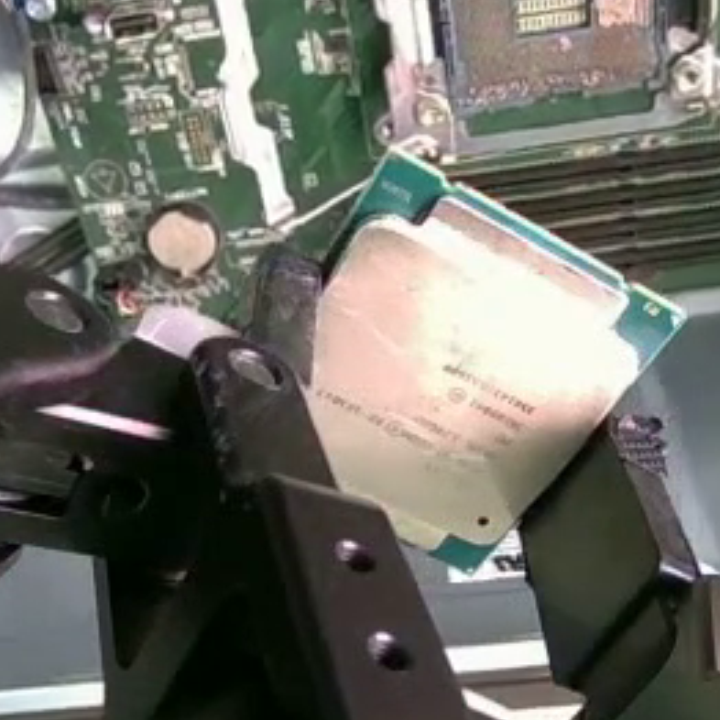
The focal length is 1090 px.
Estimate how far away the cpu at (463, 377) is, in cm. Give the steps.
True span ≈ 4.3 cm
Edges: (319, 292), (581, 447)
Span in pixels = √((581 - 319)² + (447 - 292)²) = 304 px
Distance from the camera = focal length · true span / span in pixels = 1090 · 4.3 / 304 = 15.4 cm
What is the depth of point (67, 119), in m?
0.308
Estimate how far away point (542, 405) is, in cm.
14.8
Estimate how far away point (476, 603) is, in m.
0.239
